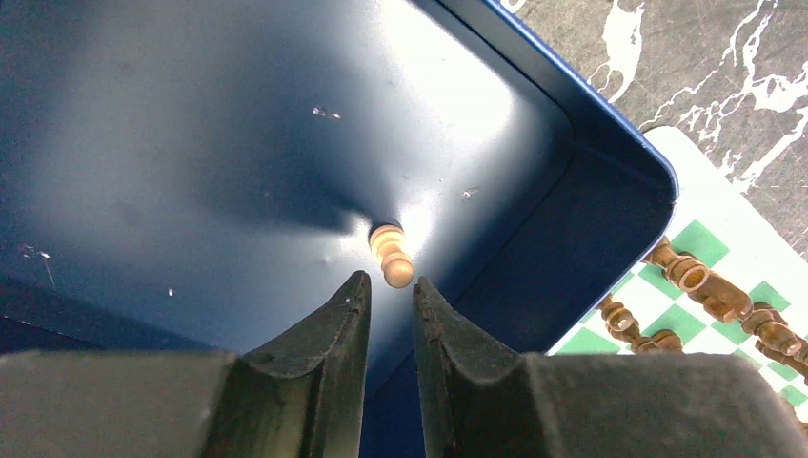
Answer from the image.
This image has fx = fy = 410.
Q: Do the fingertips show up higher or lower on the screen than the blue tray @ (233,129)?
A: Lower
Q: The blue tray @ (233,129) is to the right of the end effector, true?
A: No
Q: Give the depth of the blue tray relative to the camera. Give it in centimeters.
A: 14.0
